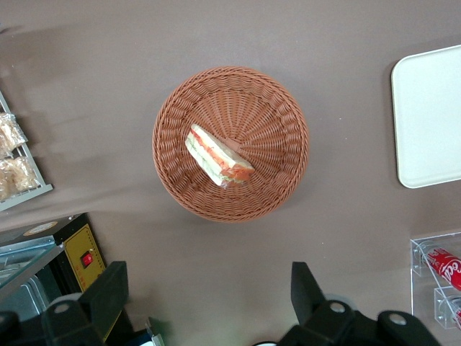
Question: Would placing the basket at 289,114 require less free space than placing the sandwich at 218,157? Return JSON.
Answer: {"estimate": "no"}

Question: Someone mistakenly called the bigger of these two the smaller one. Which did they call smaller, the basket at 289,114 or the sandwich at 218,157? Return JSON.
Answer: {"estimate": "the basket"}

